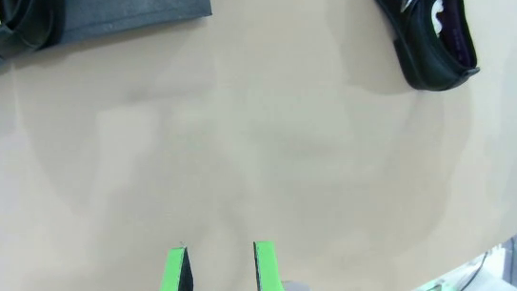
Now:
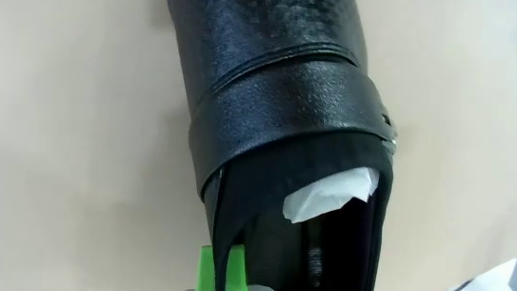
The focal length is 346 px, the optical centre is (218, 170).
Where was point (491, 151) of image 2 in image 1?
[472, 184]
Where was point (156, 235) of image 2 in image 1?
[335, 240]
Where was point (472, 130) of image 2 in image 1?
[461, 175]
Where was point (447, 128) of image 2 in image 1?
[450, 176]
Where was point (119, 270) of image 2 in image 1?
[315, 263]
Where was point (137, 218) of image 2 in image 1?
[328, 232]
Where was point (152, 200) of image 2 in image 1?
[336, 222]
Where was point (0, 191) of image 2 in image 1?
[258, 224]
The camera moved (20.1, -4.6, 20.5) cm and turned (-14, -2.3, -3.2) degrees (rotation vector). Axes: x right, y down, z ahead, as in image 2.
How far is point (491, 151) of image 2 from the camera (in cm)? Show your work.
Match in image 1: (472, 184)
Lens distortion: too large to triangulate
Estimated depth ~ 21.4 cm
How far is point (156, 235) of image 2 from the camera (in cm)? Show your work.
Match in image 1: (335, 240)
Lens distortion: too large to triangulate
Estimated depth ~ 21.2 cm
